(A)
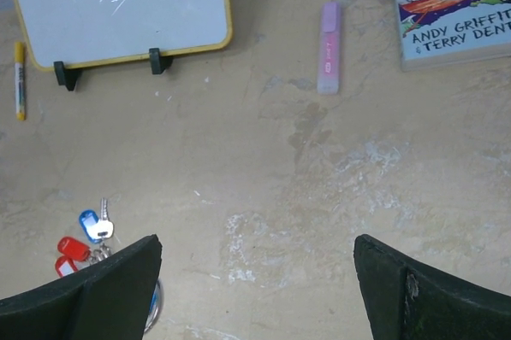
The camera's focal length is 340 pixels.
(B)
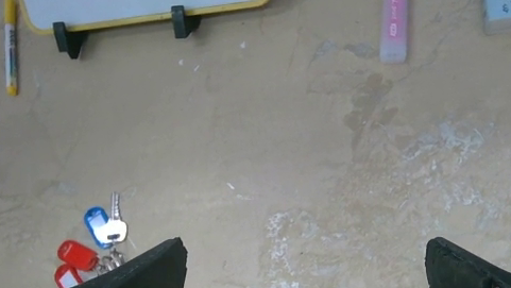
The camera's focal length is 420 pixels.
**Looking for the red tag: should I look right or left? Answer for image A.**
left

